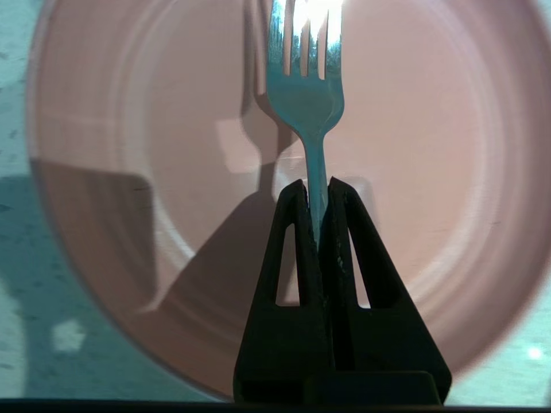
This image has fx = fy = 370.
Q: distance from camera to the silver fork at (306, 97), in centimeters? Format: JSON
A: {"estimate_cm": 13.6}
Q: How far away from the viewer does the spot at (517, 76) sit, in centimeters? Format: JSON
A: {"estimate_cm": 16.1}
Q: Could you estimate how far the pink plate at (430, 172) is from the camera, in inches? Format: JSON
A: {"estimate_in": 6.1}
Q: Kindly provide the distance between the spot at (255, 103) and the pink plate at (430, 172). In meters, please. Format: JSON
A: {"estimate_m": 0.078}
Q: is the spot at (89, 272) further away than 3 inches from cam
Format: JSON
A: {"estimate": true}
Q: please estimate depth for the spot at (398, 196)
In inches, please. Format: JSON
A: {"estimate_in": 6.0}
